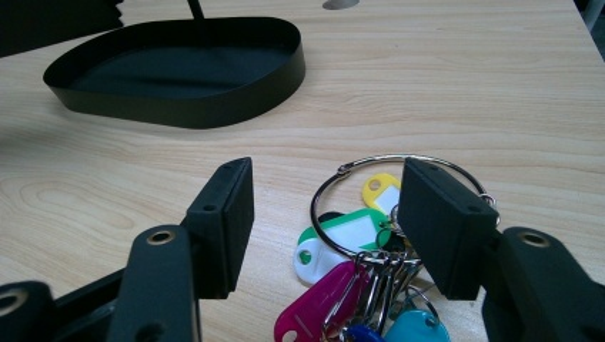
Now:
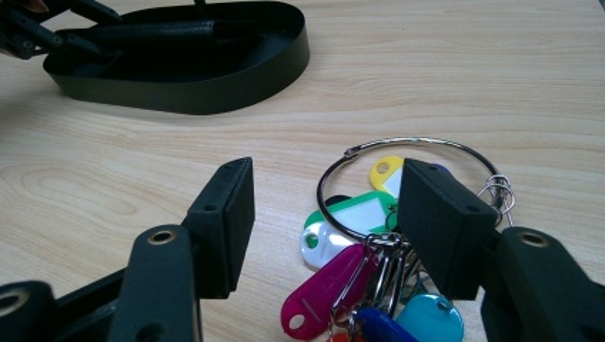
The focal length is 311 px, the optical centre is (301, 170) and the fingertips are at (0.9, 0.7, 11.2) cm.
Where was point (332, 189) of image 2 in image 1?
[326, 205]
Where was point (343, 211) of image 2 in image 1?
[334, 228]
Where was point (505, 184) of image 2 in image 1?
[491, 203]
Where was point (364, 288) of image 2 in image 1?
[355, 305]
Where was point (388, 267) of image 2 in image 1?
[378, 284]
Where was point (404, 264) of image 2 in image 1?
[393, 281]
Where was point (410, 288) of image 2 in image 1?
[399, 304]
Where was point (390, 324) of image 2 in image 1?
[378, 340]
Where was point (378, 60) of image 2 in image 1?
[372, 76]
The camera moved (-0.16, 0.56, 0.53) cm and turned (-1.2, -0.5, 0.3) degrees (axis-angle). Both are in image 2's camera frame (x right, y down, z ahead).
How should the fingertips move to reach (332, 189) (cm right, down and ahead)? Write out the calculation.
Match in image 1: (326, 205)
Lens distortion: small
With the camera's turn undone = (326, 205) rotated by (1.2, 0.5, -0.3) degrees = (329, 198)
Shift in y = 198 - 189 = 9 px, too small to triangulate
Depth ≈ 17.6 cm
Right of the camera = (x - centre x) × depth / focal length = (332 - 301) × 17.6 / 311 = 1.8 cm
Down from the camera = (y - centre y) × depth / focal length = (189 - 170) × 17.6 / 311 = 1.1 cm
From the fingertips = (right, down, depth) - fingertips = (1.8, 1.1, 17.6) - (0.9, 0.7, 11.2) = (0.9, 0.4, 6.4) cm
Would closing now pinch that exact spot? no
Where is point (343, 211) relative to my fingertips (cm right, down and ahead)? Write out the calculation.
Match in image 1: (334, 228)
Lens distortion: small
With the camera's turn undone = (334, 228) rotated by (1.2, 0.5, -0.3) degrees = (337, 221)
Shift in y = 221 - 211 = 10 px
Pixels from centre = 221 - 170 = 51 px
Depth = (focal length × move down - pixels from centre × move ahead) / shift = (311 × 0.56 - 51 × 0.53) / 10 = (174.16 - 27.03) / 10 = 147.13 / 10 = 14.7 cm
Right of the camera = (x - centre x) × depth / focal length = (343 - 301) × 14.7 / 311 = 2.0 cm
Down from the camera = (y - centre y) × depth / focal length = (211 - 170) × 14.7 / 311 = 1.9 cm
From the fingertips = (right, down, depth) - fingertips = (2.0, 1.9, 14.7) - (0.9, 0.7, 11.2) = (1.1, 1.2, 3.5) cm
Would closing now pinch that exact spot? no
